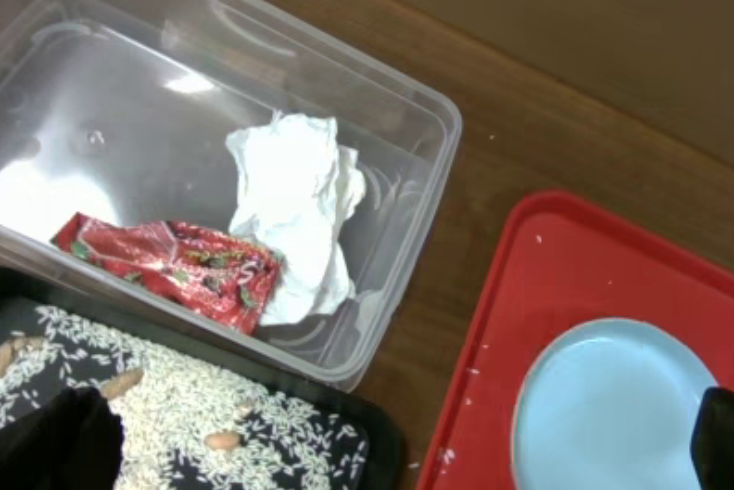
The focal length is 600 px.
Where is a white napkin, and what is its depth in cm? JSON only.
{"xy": [295, 195], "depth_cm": 38.9}
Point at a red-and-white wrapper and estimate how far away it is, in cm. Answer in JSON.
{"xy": [175, 264], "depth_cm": 37.7}
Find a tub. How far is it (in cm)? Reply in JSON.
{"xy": [425, 121], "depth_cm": 39.9}
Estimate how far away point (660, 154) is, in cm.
54.1
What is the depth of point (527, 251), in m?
0.47
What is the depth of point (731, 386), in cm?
47.5
